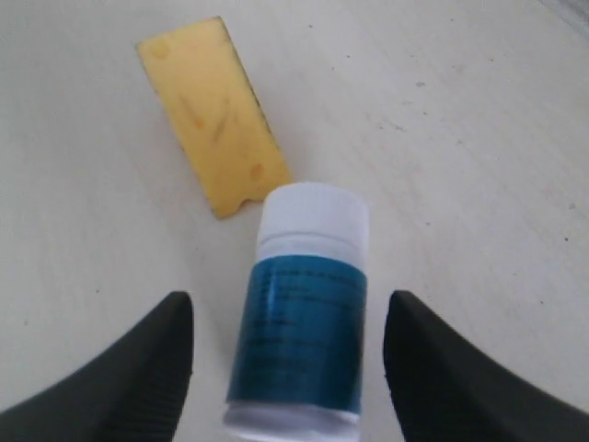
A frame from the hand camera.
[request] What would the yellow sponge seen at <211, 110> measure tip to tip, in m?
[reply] 0.070 m
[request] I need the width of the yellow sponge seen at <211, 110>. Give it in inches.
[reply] 1.3 in
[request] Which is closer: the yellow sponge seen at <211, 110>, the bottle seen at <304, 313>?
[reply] The bottle
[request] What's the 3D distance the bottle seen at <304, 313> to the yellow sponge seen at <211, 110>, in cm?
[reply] 9.3 cm
